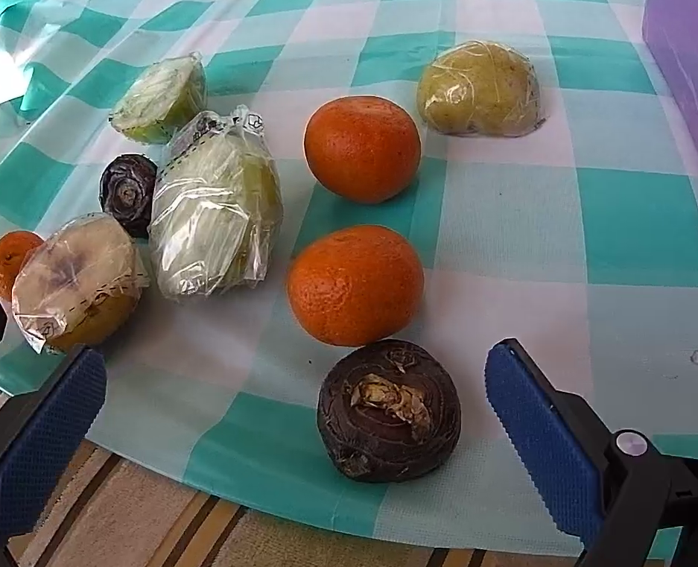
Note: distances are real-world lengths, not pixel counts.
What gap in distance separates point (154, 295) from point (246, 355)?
0.055m

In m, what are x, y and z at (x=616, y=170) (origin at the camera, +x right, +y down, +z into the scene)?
(0.115, -0.043, 0.168)

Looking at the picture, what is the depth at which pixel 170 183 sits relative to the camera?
16.3cm

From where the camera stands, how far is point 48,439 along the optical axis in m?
0.073

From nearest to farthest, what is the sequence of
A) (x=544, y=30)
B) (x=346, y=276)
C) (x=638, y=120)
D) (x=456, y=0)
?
(x=346, y=276), (x=638, y=120), (x=544, y=30), (x=456, y=0)

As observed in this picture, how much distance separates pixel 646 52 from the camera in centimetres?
20.4

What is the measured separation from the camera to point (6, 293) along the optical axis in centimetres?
18.4

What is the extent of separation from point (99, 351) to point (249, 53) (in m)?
0.219

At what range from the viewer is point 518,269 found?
15.5 centimetres

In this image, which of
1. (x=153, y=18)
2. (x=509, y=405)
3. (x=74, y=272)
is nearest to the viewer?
(x=509, y=405)

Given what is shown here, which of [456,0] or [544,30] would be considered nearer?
[544,30]

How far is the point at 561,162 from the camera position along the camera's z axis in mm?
176

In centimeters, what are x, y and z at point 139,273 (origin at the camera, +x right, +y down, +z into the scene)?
(-7.8, -0.2, 15.9)

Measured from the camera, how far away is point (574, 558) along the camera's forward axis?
0.307 ft

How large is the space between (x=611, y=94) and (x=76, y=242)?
0.260 meters

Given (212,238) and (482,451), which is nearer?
(482,451)

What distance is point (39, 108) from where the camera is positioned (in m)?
0.310

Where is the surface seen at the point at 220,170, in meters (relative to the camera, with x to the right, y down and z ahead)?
(-0.043, -0.037, 0.146)

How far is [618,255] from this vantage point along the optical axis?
14.8 centimetres

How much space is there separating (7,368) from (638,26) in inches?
15.69

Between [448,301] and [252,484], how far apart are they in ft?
0.281

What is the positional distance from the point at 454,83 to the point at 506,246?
0.077 m

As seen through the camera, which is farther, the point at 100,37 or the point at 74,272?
the point at 100,37
